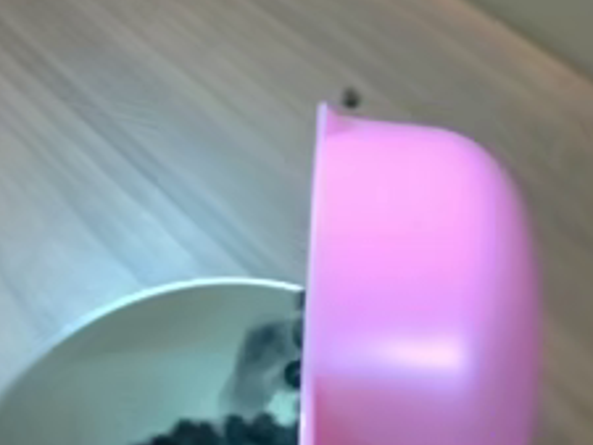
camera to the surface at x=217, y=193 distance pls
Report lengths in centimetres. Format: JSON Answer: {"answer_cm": 46}
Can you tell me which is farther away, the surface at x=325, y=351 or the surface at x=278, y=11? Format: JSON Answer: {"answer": "surface at x=278, y=11"}
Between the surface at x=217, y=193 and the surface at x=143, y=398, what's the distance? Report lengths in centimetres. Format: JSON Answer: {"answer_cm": 16}
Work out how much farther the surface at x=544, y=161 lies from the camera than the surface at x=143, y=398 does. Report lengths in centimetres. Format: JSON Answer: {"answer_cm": 13}
